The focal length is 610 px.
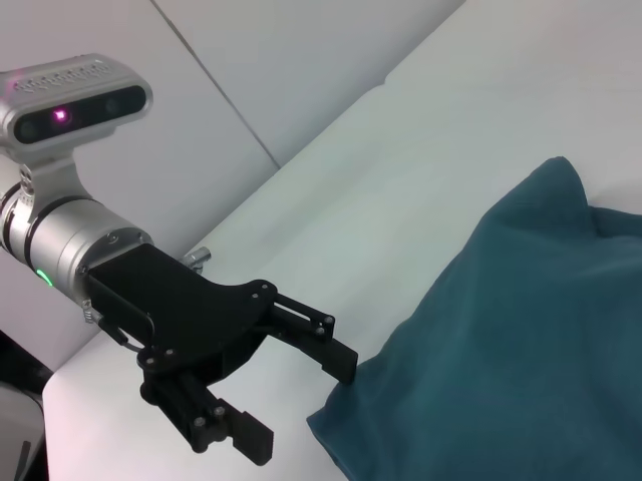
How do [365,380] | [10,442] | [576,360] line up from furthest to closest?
[10,442]
[365,380]
[576,360]

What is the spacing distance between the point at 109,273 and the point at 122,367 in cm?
32.2

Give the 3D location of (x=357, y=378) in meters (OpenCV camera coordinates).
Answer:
(0.020, 0.092, 0.411)

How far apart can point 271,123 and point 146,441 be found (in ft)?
1.438

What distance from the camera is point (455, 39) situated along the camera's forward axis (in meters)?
0.778

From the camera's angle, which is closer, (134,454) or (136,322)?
(136,322)

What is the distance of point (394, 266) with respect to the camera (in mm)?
494

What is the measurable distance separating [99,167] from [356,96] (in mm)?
353

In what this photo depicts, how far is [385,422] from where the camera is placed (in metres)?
0.372

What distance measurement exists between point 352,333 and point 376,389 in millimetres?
73

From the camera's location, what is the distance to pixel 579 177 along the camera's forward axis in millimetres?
435

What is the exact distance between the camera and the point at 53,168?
38.1cm

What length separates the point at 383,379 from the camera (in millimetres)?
399

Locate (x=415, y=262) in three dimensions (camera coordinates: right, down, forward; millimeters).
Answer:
(70, 16, 482)

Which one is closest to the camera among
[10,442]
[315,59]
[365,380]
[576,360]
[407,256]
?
[576,360]

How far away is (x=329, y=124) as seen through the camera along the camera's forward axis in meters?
0.841

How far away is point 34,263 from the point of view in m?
0.393

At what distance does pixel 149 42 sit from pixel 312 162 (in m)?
0.231

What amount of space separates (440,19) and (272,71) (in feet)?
0.869

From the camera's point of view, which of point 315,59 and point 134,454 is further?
point 315,59

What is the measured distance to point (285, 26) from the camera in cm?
77.2

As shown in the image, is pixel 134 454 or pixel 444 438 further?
pixel 134 454

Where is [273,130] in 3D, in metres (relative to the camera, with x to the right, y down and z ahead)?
(-0.072, -0.149, 0.807)
